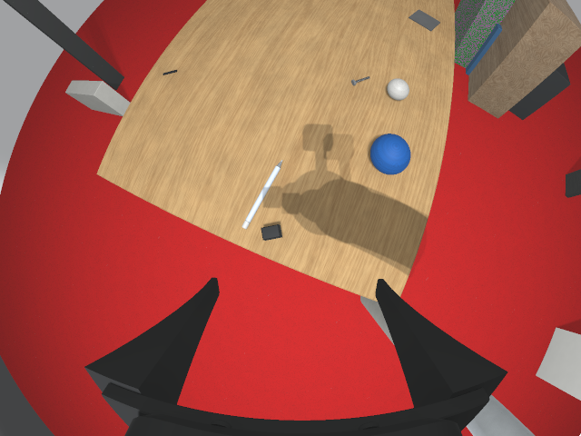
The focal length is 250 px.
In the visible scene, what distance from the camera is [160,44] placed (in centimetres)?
156.4

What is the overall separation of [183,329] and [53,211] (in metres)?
2.590

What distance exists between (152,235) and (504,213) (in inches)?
85.17

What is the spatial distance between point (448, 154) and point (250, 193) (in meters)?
1.294

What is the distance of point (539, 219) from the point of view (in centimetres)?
105.0

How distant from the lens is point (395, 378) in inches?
42.27

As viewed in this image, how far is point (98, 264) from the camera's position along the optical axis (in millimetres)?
1370

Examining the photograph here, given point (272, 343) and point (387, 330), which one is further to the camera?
point (272, 343)

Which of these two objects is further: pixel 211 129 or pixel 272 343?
pixel 272 343

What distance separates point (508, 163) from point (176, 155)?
1804 mm

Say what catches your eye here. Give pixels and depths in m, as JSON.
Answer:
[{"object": "block", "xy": [271, 232], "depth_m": 0.379}, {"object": "bolt", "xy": [354, 82], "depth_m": 0.406}, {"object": "ball", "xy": [390, 153], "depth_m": 0.331}, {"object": "tile", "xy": [424, 20], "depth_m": 0.419}, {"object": "pen", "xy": [261, 195], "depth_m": 0.402}]

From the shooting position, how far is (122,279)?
1.330 metres

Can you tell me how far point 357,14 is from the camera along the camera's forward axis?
1.449 ft

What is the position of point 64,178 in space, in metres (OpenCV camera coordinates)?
(-2.034, -0.356, 1.529)

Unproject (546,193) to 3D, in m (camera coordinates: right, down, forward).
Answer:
(1.818, -0.171, 1.057)

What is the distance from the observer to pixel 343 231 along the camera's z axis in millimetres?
389

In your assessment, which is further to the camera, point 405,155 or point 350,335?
point 350,335

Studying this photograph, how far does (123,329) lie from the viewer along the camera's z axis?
4.236 ft
